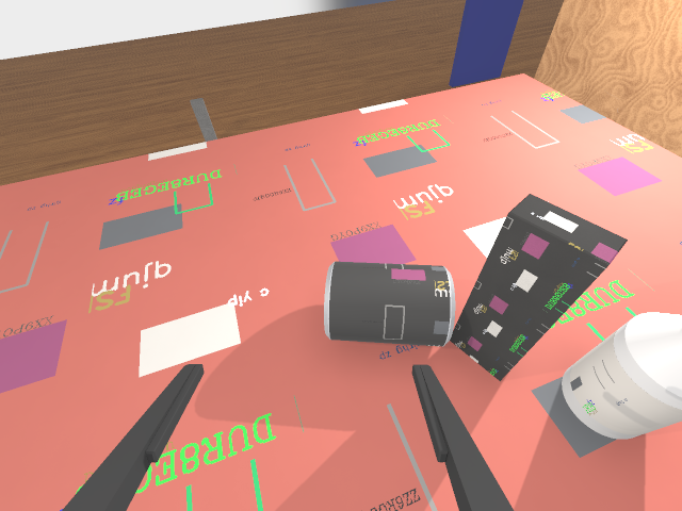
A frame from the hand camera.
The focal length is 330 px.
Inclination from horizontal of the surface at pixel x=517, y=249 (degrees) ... 90
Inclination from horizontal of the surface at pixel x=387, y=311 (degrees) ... 44
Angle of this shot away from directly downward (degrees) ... 40
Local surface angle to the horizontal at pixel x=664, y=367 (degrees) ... 55
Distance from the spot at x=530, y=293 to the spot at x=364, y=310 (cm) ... 12
